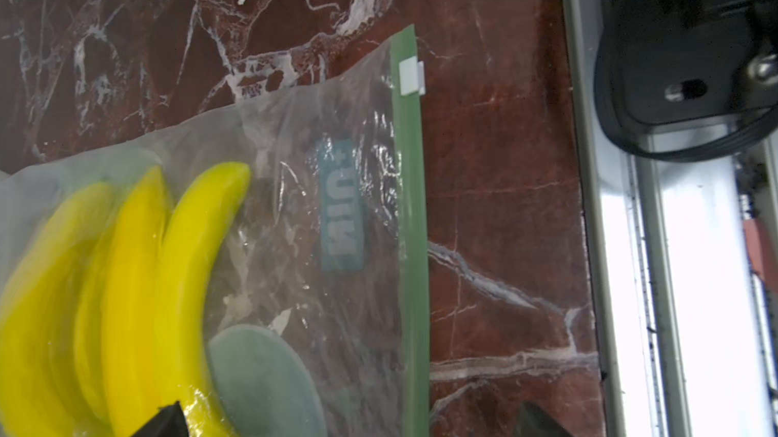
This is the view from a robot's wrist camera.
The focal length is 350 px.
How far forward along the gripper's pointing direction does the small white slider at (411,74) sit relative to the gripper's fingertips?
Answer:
Around 4.0 inches forward.
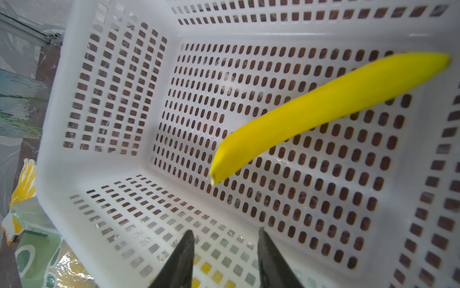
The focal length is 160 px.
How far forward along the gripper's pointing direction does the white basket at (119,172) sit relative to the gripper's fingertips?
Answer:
Around 4.4 inches forward.
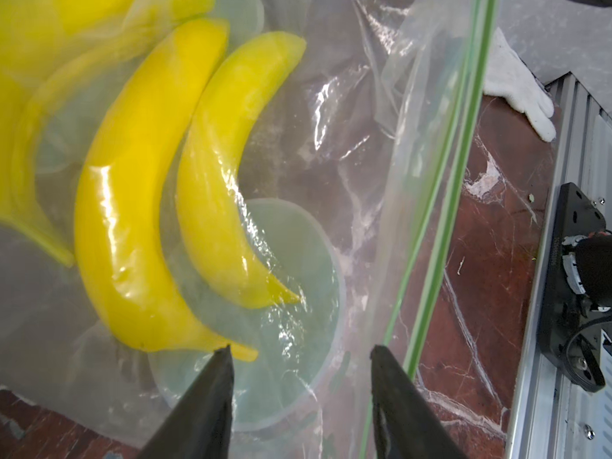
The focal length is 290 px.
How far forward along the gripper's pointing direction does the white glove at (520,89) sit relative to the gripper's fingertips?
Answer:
Around 12.1 inches forward.
